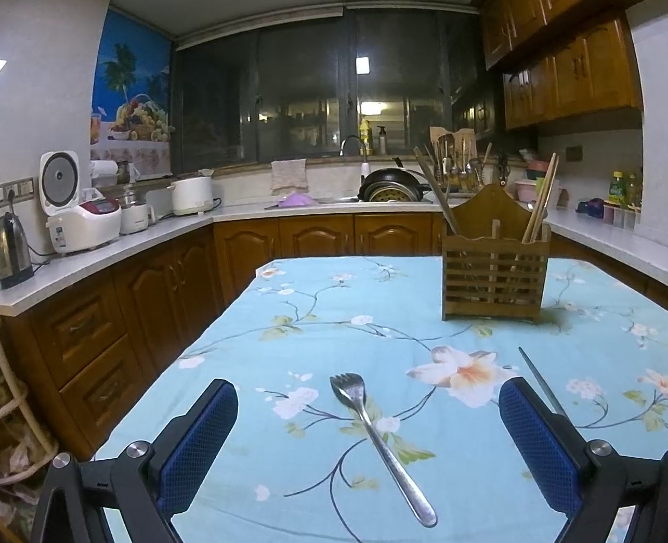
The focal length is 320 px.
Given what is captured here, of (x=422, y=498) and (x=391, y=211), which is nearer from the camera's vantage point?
(x=422, y=498)

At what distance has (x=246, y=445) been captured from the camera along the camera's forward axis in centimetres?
23.6

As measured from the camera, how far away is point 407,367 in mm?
331

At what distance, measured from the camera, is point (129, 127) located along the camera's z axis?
1.70 meters

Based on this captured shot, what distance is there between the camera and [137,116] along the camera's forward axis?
1.75m

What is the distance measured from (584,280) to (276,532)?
0.67 meters

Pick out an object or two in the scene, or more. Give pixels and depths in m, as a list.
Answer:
- worktop (271, 531): 0.159 m

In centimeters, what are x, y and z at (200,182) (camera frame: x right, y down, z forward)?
(-79.0, -52.4, 176.4)

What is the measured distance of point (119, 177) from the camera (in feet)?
5.09

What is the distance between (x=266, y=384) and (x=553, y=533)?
290mm

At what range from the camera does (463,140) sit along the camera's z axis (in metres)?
1.72

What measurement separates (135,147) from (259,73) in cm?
98.7

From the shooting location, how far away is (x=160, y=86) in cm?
192.8

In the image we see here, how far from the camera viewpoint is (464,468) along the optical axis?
0.20m

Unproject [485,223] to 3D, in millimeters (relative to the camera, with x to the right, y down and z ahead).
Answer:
(211, -70, 423)

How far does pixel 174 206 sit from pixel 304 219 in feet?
2.90

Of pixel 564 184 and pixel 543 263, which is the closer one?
pixel 543 263

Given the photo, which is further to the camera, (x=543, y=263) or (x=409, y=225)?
(x=409, y=225)
